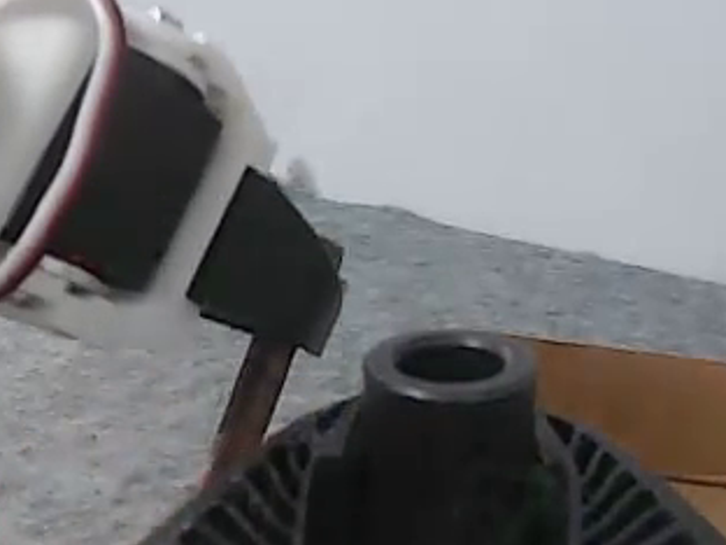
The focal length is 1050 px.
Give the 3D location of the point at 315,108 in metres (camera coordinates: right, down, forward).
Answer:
(-0.026, -0.088, 0.568)

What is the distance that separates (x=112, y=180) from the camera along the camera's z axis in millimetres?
155

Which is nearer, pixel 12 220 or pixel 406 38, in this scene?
pixel 12 220

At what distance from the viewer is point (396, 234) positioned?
525 mm

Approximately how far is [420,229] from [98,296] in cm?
38.6

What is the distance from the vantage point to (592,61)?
0.471 meters

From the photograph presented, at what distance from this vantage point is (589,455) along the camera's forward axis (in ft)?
0.372

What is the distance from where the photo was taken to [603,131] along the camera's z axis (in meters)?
0.478

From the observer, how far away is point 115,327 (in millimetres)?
156

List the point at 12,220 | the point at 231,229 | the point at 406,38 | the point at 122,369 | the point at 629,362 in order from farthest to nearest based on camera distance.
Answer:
the point at 406,38, the point at 122,369, the point at 629,362, the point at 231,229, the point at 12,220

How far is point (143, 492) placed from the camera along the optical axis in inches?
12.30

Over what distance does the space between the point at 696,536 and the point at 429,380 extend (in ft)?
0.123

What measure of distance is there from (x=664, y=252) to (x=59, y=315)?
0.378m

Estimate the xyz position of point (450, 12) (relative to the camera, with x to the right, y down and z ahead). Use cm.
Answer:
(4.2, -12.6, 50.4)

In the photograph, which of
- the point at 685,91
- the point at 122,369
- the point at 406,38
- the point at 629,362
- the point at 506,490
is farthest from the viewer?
the point at 406,38

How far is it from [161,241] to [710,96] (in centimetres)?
34.4

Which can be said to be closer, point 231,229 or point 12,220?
point 12,220

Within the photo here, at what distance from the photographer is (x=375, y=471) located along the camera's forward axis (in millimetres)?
114

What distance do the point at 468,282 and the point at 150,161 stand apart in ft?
1.034

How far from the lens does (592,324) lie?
423 millimetres

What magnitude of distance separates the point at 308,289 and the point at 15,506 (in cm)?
14.9

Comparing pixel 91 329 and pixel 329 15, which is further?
pixel 329 15

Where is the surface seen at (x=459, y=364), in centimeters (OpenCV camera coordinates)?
(1.1, 1.1, 12.0)
